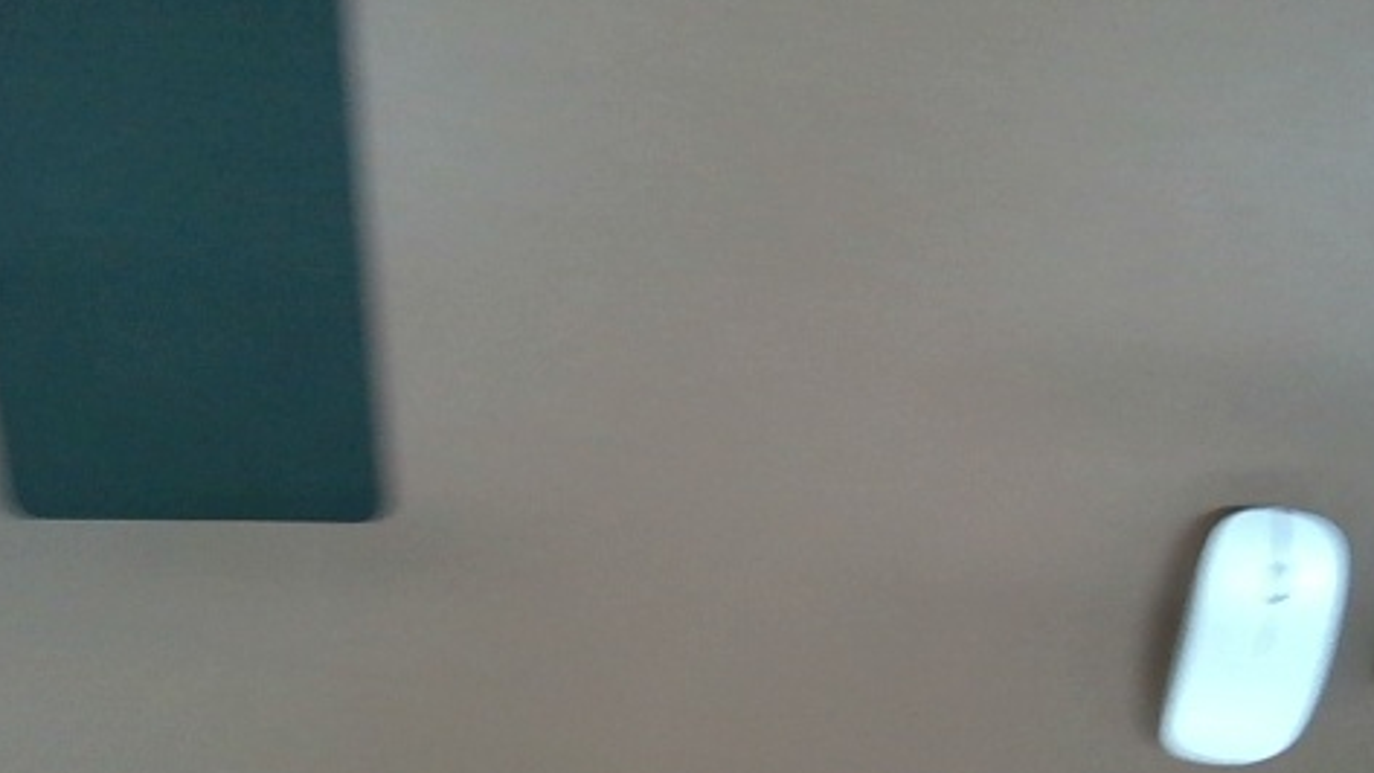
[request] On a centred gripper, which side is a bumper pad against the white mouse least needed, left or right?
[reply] left
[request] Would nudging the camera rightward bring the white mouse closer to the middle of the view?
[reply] yes
